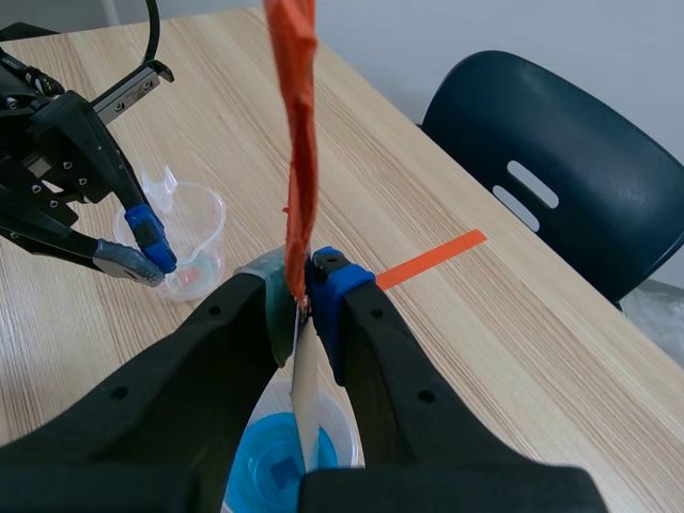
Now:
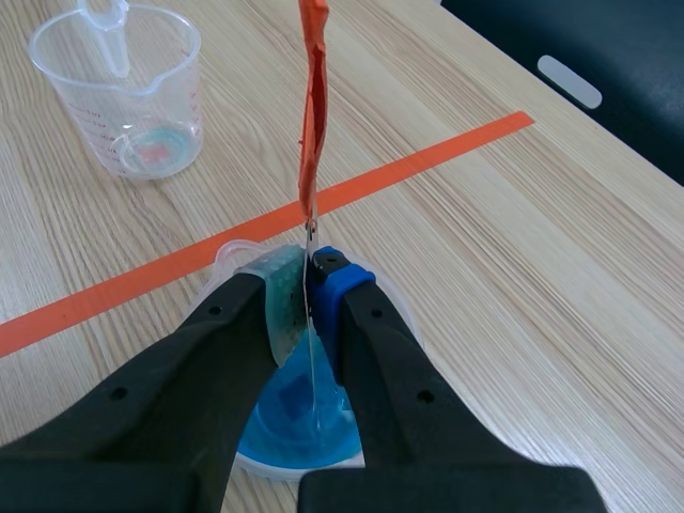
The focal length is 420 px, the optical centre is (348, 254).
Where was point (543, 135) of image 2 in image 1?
[492, 251]
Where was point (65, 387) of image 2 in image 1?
hidden
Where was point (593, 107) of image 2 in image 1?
[551, 208]
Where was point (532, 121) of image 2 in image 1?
[485, 238]
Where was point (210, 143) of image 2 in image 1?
[230, 266]
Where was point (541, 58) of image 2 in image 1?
[509, 163]
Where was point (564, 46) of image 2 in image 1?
[527, 157]
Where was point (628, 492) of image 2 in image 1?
out of view
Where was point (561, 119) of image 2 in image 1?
[509, 235]
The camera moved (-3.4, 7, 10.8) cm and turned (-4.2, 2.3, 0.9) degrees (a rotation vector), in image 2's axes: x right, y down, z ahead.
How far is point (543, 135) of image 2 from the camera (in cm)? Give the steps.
Same point in image 1: (492, 251)
Lens distortion: small
Corrected for the turn = (492, 251) rotated by (4.2, -2.3, -0.9) degrees = (474, 218)
Shift in y = 218 - 135 = 83 px
Pixels from centre = 218 - 254 = -36 px
Depth = (focal length * move down - pixels from centre * move ahead) / shift = (420 * 7 - (-36) * 10.8) / 83 = (2940 - (-388.8)) / 83 = 3328.8 / 83 = 40.1 cm
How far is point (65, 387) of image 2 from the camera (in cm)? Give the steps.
Same point in image 1: hidden, so can't triangulate
Depth by eye ~ 21.9 cm
